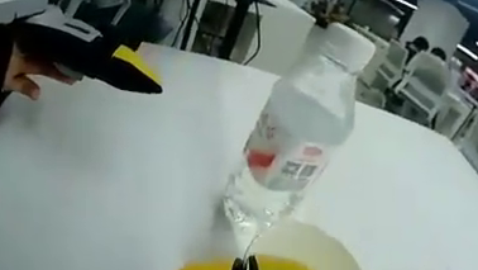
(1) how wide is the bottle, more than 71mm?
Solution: no
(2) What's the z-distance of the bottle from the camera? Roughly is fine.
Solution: 157mm
